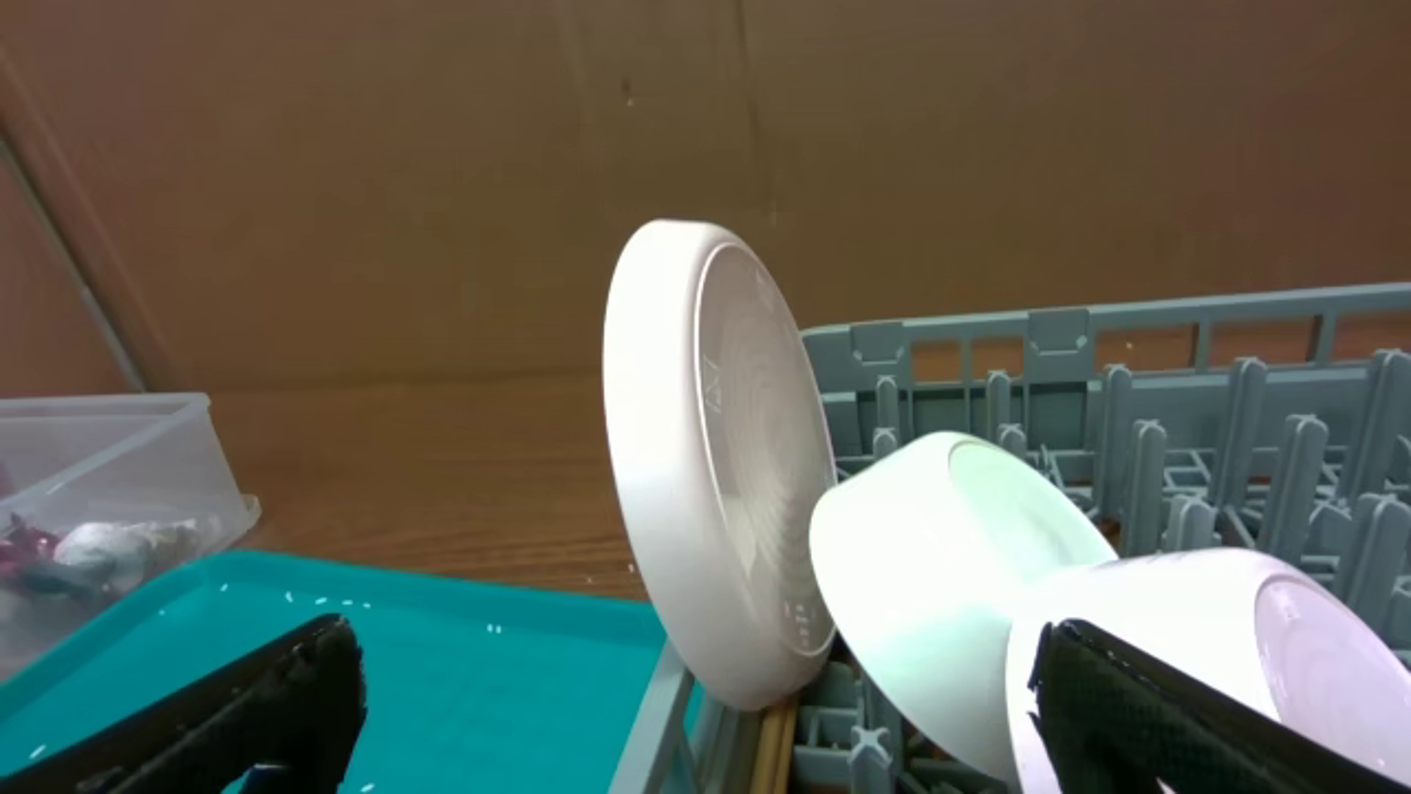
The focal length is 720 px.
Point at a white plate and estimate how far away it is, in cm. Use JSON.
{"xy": [717, 431], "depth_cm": 21.1}
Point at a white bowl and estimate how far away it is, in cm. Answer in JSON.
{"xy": [949, 526], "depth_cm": 21.0}
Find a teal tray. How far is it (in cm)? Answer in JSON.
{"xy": [508, 669], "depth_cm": 35.4}
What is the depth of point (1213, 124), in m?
0.48
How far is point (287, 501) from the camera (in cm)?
57.3
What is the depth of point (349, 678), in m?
0.09
